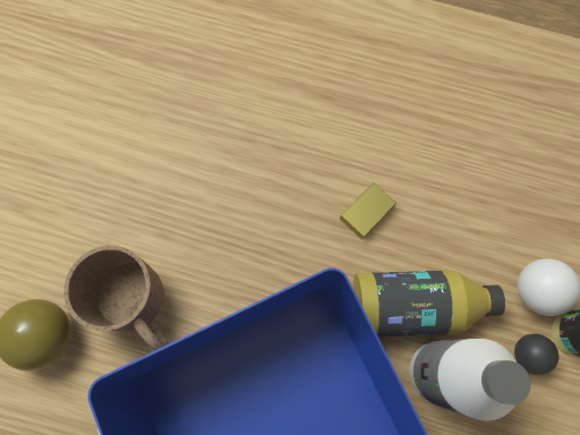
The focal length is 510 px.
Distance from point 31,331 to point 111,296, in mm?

85

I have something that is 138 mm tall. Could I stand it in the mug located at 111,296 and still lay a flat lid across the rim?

No.

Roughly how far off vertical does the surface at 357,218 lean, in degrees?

90

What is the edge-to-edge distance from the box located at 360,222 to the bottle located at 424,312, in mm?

43

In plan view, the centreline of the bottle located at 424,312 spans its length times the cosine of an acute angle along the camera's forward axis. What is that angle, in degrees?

84

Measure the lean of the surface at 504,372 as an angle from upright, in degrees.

90

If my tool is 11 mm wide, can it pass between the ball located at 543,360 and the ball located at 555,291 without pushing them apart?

Yes.

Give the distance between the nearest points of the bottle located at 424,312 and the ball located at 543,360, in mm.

32

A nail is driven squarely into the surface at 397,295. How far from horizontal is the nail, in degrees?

80

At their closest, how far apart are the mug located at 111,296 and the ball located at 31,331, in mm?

18

